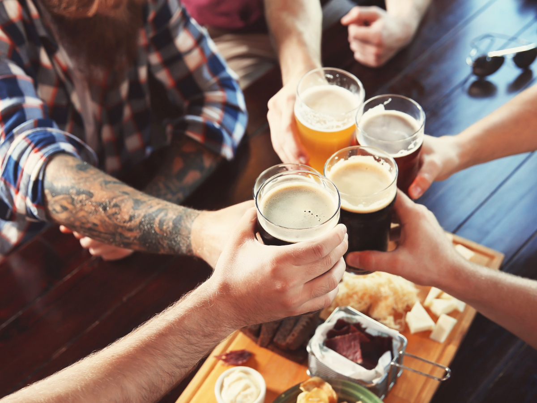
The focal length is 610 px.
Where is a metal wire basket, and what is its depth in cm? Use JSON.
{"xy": [389, 368], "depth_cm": 74.7}
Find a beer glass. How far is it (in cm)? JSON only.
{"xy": [364, 196], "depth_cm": 70.4}
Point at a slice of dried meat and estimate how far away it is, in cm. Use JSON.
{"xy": [301, 330], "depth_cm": 79.6}
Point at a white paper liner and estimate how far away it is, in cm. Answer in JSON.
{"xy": [346, 362], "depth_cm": 75.9}
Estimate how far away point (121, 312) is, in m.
0.87
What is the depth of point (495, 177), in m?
1.00
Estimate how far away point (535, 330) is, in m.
0.78
